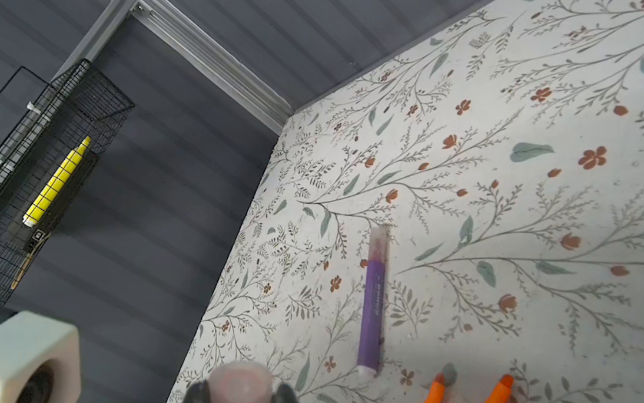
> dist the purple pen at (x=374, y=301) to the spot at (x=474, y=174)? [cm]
13.6
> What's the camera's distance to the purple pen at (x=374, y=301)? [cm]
36.8
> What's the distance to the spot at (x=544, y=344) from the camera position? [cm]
27.0
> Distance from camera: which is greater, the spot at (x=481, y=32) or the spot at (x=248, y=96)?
spot at (x=248, y=96)
